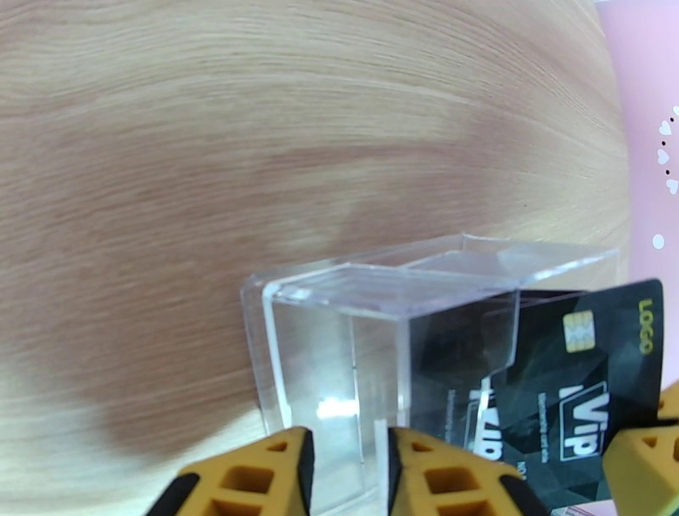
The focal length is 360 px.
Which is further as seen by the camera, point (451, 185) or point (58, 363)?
point (451, 185)

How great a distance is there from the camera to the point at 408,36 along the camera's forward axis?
11.5cm

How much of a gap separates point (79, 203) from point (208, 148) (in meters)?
0.037

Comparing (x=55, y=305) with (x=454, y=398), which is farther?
(x=454, y=398)

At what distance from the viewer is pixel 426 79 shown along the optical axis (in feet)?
0.401

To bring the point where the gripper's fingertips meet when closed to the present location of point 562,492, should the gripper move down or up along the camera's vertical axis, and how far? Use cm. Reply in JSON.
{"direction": "down", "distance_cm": 3.0}

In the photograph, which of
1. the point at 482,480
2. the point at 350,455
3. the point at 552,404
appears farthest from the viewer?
the point at 350,455

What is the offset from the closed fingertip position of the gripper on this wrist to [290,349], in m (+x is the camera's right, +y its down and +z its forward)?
(-0.018, -0.023, 0.015)

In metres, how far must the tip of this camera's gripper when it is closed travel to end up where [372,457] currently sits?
0.053

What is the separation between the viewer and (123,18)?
63 mm

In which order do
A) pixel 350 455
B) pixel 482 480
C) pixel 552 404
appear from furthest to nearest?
pixel 350 455 > pixel 552 404 > pixel 482 480

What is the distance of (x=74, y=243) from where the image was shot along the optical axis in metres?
0.069

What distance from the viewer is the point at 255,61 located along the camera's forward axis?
0.087m

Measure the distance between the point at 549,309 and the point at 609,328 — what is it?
20 mm

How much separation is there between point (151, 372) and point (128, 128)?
2.52 inches

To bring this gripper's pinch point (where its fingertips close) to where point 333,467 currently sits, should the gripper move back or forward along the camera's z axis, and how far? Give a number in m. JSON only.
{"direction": "forward", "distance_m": 0.032}

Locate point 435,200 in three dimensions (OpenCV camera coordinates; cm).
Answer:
(3.6, -2.5, 13.2)

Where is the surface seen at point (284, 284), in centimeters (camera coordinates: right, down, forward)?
(-1.6, 0.5, 10.2)

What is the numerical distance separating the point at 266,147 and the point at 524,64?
0.170 metres

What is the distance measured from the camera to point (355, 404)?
123mm

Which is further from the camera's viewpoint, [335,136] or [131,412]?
[335,136]

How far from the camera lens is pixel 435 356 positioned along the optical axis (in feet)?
0.341

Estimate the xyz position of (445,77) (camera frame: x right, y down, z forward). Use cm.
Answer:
(4.3, -7.7, 12.8)

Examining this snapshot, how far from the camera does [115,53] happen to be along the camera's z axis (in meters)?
0.065

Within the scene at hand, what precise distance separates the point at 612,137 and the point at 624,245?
0.139 metres

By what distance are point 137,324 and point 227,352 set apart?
0.027 meters

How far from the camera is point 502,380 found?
3.73 inches
